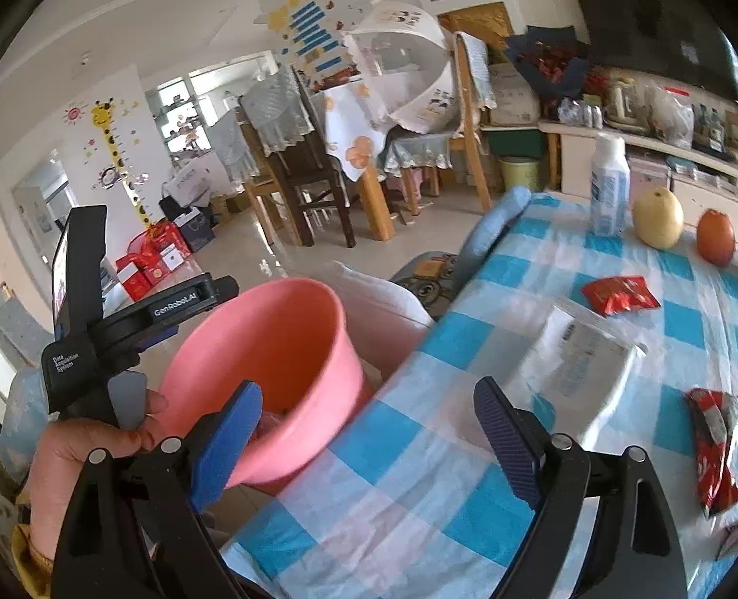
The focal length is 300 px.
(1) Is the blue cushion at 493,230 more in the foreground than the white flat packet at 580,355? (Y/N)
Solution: N
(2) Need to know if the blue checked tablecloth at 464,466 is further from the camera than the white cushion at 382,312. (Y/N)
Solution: N
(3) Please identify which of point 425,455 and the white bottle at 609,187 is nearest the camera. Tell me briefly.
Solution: Should be point 425,455.
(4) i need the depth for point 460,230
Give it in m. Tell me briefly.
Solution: 1.306 m from the camera.
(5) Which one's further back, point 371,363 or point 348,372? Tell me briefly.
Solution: Point 371,363, I'd say.
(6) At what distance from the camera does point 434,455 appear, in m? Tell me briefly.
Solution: That's 0.176 m.
